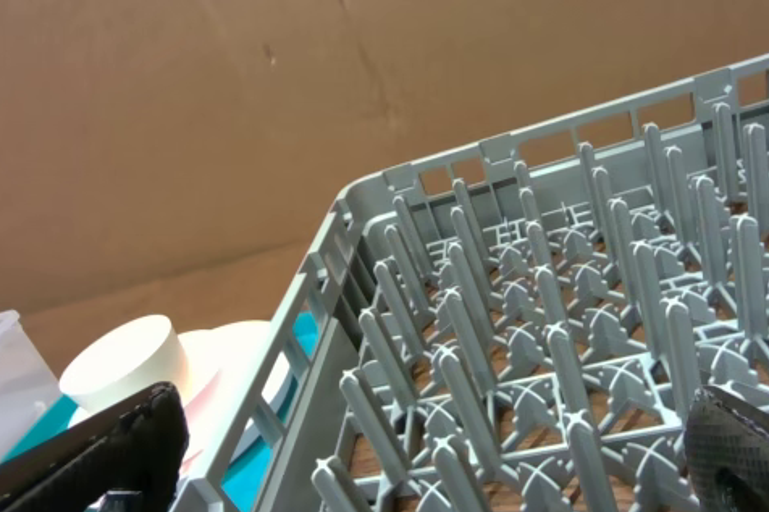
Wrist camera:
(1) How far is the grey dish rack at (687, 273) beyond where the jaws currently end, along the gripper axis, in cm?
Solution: 24.1 centimetres
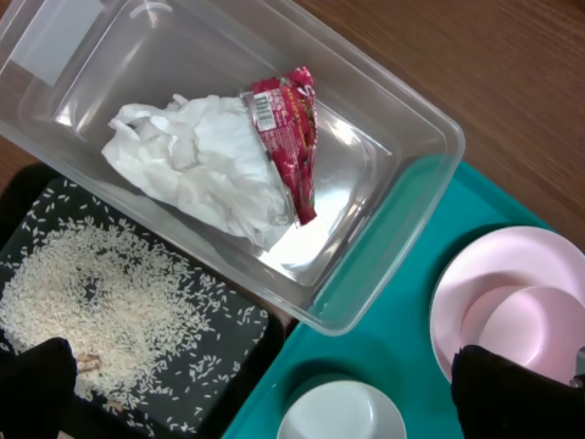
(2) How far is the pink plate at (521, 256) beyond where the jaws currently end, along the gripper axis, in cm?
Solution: 27.4 centimetres
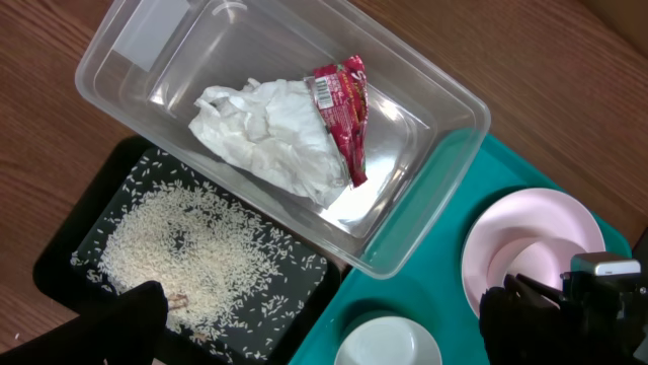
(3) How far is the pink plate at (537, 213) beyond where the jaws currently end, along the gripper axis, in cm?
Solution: 27.4 centimetres
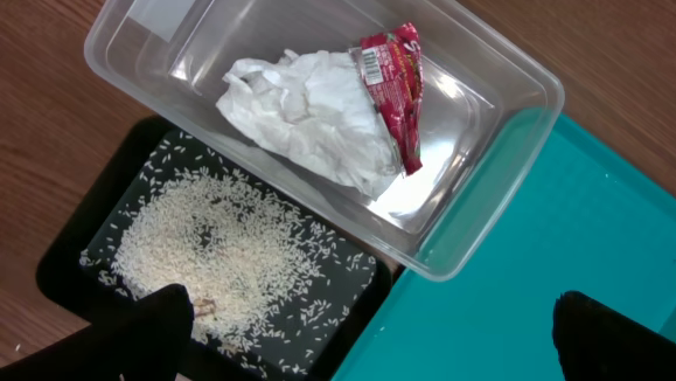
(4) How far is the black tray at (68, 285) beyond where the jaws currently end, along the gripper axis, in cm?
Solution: 19.9 centimetres
